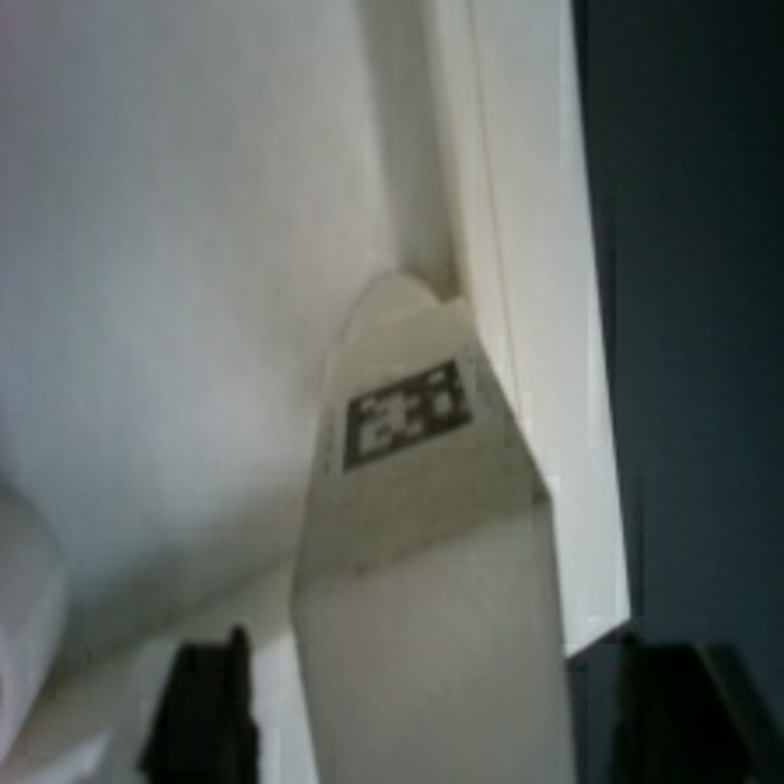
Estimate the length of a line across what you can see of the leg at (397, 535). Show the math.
Physical size ≈ 3.1 cm
Endpoints: (300, 544), (551, 522)
Apparent size = √((551 - 300)² + (544 - 522)²) = 252 px
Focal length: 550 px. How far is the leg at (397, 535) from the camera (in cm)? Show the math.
Distance from the camera = focal length · physical size / apparent size = 550 · 3.1 / 252 = 6.8 cm
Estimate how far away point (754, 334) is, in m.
0.16
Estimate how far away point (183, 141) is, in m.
0.14
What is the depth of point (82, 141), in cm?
13.7
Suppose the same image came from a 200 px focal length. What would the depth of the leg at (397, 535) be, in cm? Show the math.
Distance from the camera = focal length · physical size / apparent size = 200 · 3.1 / 252 = 2.5 cm
